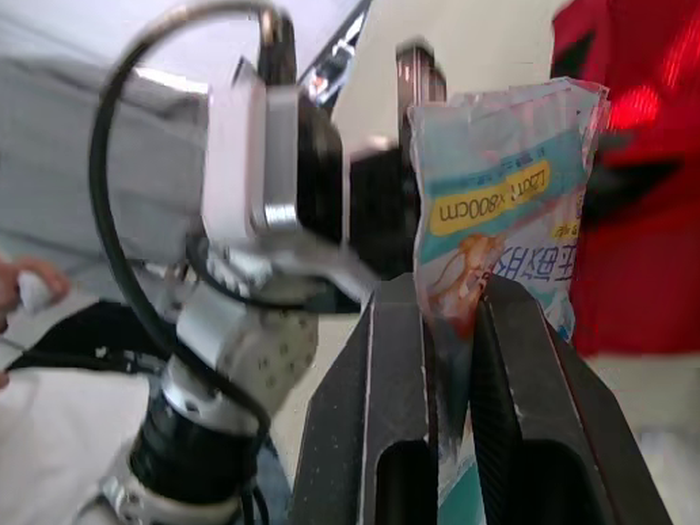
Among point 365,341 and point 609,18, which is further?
point 609,18

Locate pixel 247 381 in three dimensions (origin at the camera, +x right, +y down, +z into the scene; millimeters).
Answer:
(-48, 57, 256)

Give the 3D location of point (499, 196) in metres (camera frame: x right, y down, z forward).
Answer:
(0.022, -0.010, 0.078)

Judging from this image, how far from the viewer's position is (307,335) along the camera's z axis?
273 mm

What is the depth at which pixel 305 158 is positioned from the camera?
0.522 feet

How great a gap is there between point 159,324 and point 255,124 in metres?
0.108

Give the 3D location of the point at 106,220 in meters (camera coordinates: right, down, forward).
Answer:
(-0.087, -0.015, 0.194)

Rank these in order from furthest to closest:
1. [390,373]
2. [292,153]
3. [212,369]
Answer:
[212,369], [292,153], [390,373]

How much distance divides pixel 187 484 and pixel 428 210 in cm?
24.2

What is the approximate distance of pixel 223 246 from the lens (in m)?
0.161

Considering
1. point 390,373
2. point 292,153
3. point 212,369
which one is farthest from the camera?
point 212,369

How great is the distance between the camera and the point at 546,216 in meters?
0.089

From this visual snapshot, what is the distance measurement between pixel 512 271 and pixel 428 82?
12.2 centimetres

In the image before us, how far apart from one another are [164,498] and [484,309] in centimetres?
24.7

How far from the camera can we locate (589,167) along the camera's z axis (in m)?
0.097

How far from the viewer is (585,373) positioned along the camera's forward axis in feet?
0.212

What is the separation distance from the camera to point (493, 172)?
7.7 centimetres

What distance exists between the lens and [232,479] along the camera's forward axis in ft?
0.898

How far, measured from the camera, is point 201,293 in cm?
24.9

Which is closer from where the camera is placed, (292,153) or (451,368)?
(451,368)

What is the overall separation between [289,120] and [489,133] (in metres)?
0.093
